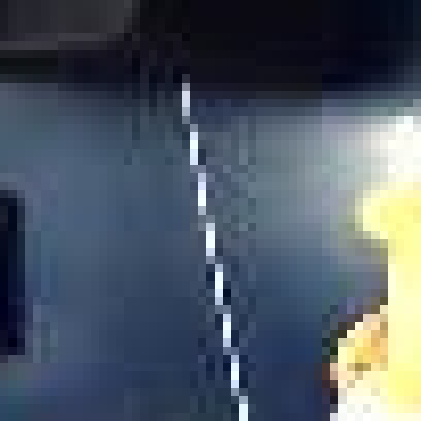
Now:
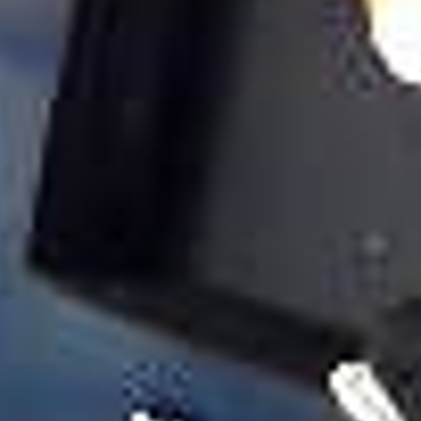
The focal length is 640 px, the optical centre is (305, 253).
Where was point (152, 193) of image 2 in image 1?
out of view
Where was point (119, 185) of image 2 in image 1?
out of view
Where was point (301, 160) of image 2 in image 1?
out of view
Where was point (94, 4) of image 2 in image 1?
out of view
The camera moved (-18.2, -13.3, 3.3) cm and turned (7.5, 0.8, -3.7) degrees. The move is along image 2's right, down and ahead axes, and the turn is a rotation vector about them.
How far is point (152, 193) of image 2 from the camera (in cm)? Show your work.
Same point in image 1: out of view, so can't triangulate
Estimated depth ≈ 48.4 cm
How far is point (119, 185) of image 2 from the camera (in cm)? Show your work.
Same point in image 1: out of view, so can't triangulate
Estimated depth ≈ 45.7 cm
